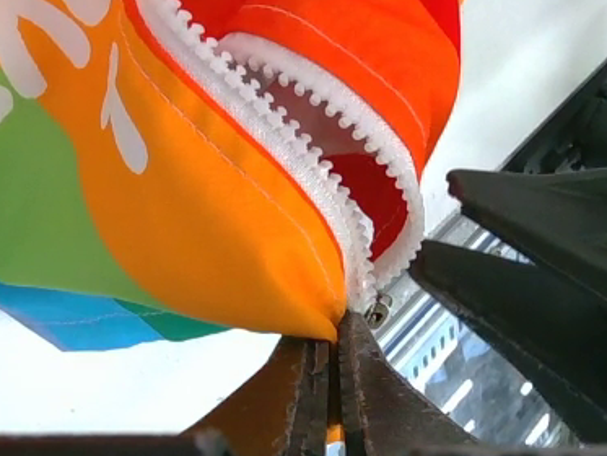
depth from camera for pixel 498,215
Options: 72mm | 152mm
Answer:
152mm
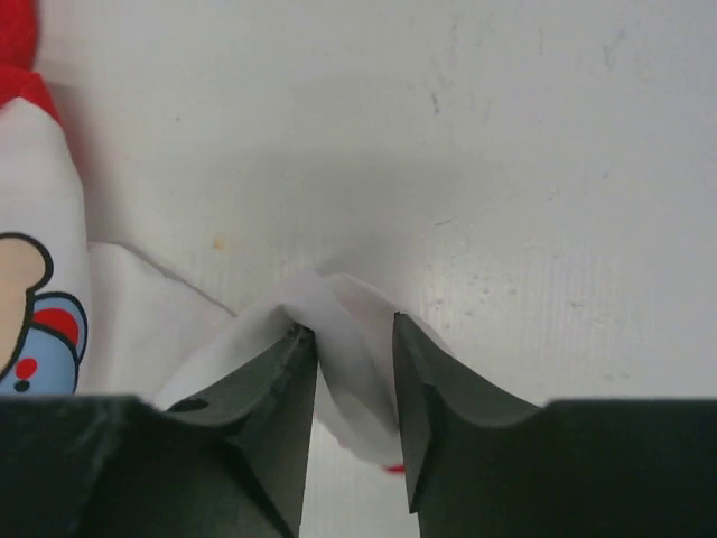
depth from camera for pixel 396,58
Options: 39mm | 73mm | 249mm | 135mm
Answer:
249mm
